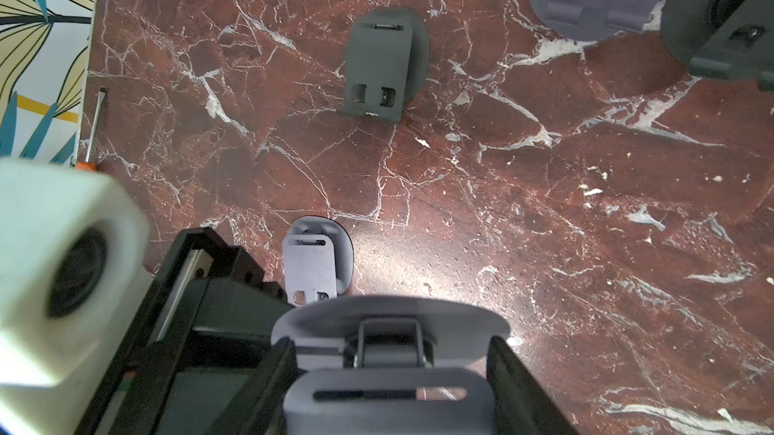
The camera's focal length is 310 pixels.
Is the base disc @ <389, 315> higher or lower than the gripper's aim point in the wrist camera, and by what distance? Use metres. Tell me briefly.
I'd say 0.011 m up.
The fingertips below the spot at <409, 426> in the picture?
No.
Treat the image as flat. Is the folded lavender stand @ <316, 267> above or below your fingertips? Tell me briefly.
The folded lavender stand @ <316, 267> appears above the fingertips in the image.
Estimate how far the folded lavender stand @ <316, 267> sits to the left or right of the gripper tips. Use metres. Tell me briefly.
Close to 0.075 m left.
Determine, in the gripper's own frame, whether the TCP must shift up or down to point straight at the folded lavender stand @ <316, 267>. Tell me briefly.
You'd move down.
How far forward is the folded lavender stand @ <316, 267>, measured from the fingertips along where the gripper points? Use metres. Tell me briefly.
0.177 m from the fingertips.
